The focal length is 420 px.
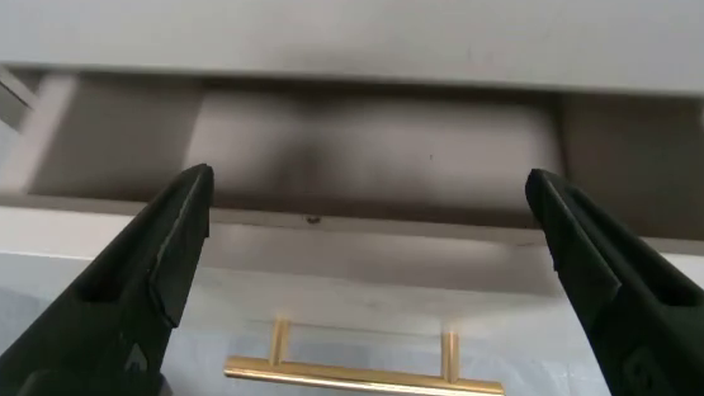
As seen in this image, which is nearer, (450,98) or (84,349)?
(84,349)

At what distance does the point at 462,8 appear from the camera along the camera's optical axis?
15.3 cm

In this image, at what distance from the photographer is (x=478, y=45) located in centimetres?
16.8

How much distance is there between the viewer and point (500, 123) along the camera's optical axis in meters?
0.362

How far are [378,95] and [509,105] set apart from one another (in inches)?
4.57

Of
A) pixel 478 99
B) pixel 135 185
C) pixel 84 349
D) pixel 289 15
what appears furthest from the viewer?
pixel 478 99

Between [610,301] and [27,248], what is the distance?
0.640ft

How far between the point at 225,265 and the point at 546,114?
0.320 metres

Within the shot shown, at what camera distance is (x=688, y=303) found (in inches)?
3.14

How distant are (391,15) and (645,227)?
0.619 ft

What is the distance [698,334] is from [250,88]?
0.368 m

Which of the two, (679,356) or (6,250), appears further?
(6,250)

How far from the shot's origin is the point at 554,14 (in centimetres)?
15.3

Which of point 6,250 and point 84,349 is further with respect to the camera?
point 6,250

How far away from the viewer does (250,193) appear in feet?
1.137

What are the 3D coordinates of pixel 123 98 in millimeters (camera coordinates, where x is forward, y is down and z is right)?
(258, -63, -145)

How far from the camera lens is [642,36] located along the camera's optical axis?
0.160 m

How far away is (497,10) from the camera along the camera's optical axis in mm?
153

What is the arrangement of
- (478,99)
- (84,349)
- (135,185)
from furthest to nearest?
(478,99), (135,185), (84,349)

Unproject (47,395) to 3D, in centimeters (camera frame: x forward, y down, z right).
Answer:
(5.7, 2.7, -4.2)

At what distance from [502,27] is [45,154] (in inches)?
8.60

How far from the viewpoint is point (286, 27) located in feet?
0.529

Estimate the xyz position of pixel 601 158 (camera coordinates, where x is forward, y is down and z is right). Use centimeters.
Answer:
(28.5, -2.7, 17.0)
